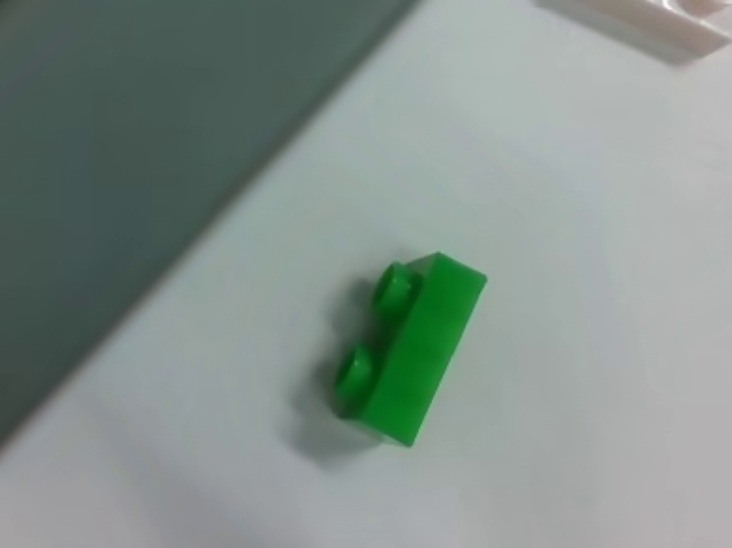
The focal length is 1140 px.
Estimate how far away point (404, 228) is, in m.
0.205
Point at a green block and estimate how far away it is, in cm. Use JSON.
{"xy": [423, 303], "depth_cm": 19.0}
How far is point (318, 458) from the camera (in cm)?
19.8
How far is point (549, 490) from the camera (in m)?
0.202
